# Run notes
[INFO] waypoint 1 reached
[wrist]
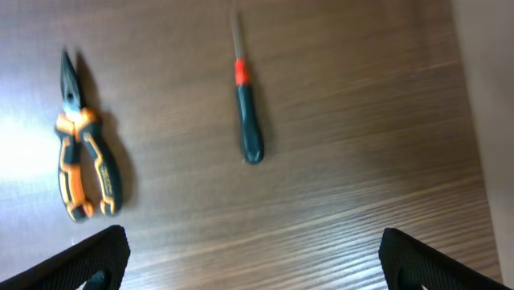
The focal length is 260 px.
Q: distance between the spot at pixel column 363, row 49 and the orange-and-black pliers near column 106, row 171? 27.8 cm
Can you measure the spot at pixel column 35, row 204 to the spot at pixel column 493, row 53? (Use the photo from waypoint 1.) 46.8 cm
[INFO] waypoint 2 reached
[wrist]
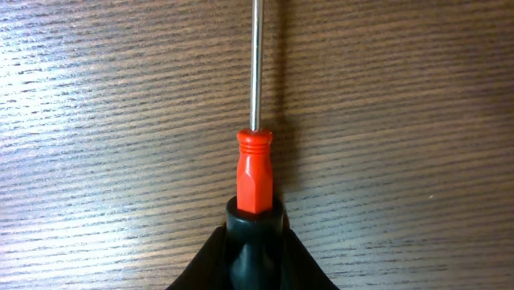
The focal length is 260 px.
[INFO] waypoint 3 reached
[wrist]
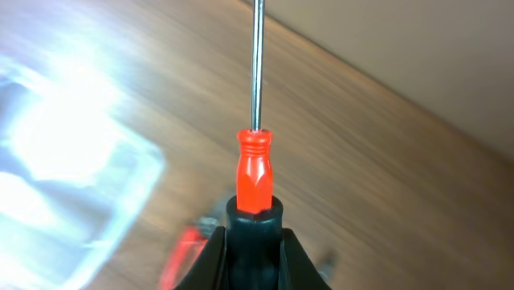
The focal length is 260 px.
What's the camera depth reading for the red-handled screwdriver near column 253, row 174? 7.5 cm
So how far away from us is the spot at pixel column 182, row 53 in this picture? 42.4 cm
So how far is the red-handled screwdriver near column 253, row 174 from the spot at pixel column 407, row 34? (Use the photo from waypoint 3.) 36.4 cm
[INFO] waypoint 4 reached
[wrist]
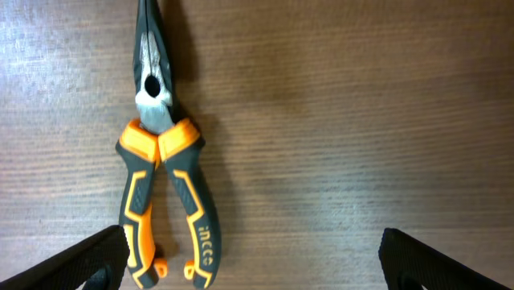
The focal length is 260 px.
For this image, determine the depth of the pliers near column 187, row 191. 13.3 cm
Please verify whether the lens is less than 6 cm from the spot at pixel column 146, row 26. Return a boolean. False
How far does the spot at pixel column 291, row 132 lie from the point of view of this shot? 14.3 cm
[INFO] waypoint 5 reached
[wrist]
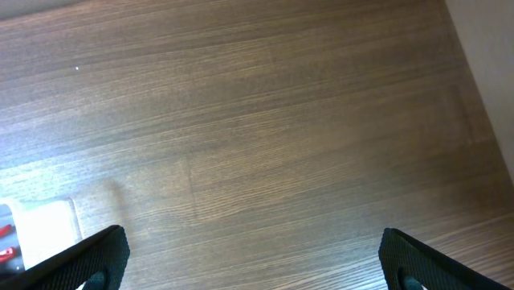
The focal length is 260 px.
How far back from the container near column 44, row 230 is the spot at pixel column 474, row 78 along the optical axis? 5.9 cm
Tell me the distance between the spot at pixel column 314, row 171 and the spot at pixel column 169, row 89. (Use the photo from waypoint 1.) 17.0 cm
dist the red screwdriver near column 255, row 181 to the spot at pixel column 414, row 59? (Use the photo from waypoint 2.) 6.0 cm
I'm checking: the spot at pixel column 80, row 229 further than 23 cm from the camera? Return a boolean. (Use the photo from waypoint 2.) False
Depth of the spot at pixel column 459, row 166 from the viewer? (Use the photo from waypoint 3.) 45.5 cm
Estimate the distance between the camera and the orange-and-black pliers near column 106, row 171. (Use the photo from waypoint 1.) 24.6 cm
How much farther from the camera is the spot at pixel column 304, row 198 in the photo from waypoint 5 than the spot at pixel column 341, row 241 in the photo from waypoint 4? 22.5 cm
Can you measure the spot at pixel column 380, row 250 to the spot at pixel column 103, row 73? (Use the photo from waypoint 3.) 52.2 cm
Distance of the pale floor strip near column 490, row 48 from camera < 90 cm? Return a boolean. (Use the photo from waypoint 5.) True
